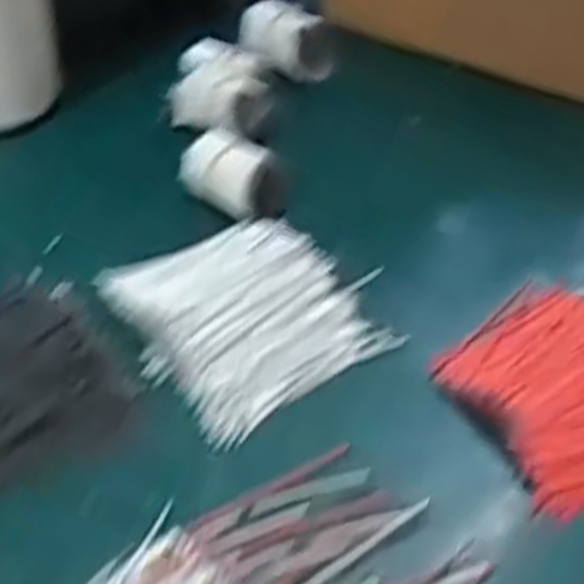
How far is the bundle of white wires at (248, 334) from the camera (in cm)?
50.0
